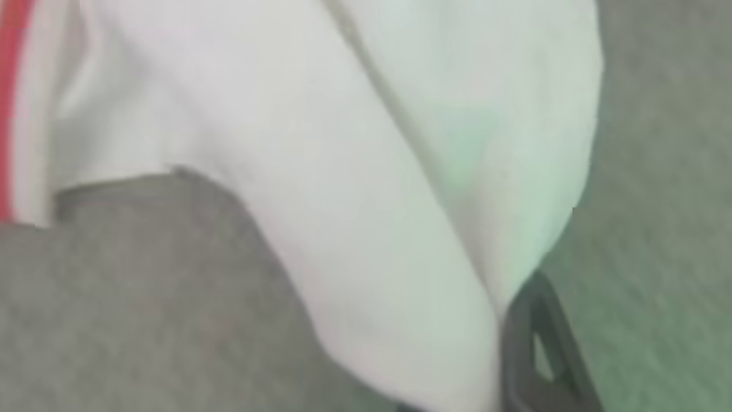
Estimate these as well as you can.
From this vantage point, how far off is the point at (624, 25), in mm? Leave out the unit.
119
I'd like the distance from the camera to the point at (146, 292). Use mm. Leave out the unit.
123
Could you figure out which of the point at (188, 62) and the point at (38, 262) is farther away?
point at (38, 262)
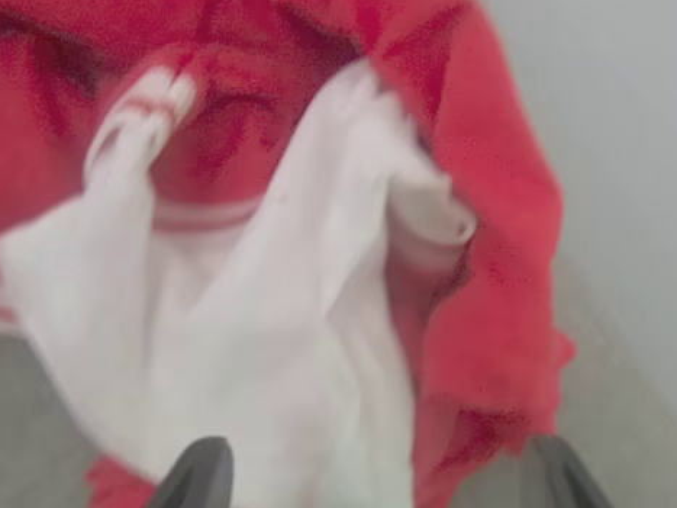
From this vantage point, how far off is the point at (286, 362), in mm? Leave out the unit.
157
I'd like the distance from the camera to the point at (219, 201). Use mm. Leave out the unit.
195
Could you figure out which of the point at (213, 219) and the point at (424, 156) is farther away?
point at (213, 219)
